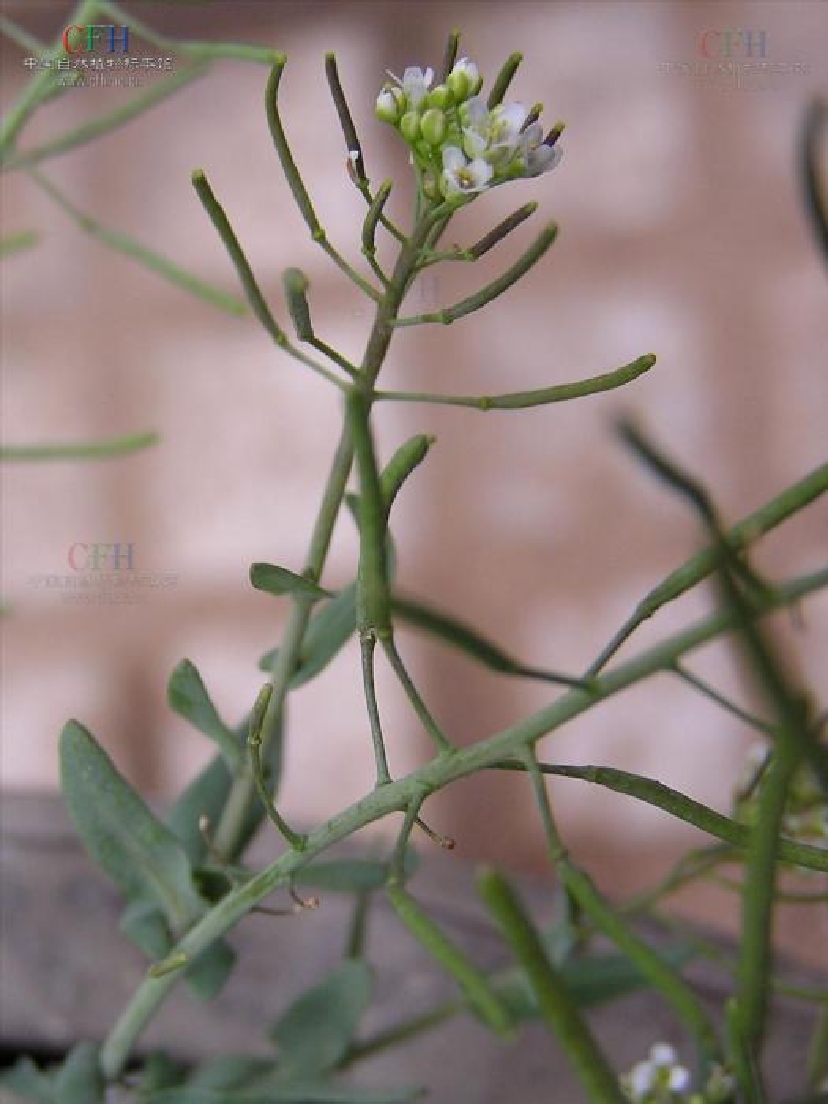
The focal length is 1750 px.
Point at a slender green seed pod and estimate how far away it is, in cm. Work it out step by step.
Location: (369, 525)
Opposite edges: (360, 393), (379, 633)
Apparent span = sqrt((379 - 360)**2 + (633 - 393)**2) = 241 px
True span ~ 1.7 cm
Depth = focal length * true span / apparent span = 1750 * 1.7 / 241 = 12.3 cm
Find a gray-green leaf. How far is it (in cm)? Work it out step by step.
Location: (125, 830)
Opposite edges: (60, 734), (190, 923)
Apparent span = sqrt((190 - 60)**2 + (923 - 734)**2) = 229 px
True span ~ 2.1 cm
Depth = focal length * true span / apparent span = 1750 * 2.1 / 229 = 16.0 cm
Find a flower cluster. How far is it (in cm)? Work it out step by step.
Location: (464, 133)
Opposite edges: (377, 96), (552, 167)
Apparent span = sqrt((552 - 377)**2 + (167 - 96)**2) = 189 px
True span ~ 1.5 cm
Depth = focal length * true span / apparent span = 1750 * 1.5 / 189 = 13.9 cm
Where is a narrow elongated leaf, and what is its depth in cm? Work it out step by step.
Location: (284, 1095)
Opposite edges: (142, 1098), (420, 1092)
Apparent span = sqrt((420 - 142)**2 + (1098 - 1092)**2) = 278 px
True span ~ 2.7 cm
Depth = focal length * true span / apparent span = 1750 * 2.7 / 278 = 17.0 cm
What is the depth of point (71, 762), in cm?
15.7
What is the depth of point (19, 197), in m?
0.259
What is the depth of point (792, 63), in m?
0.245
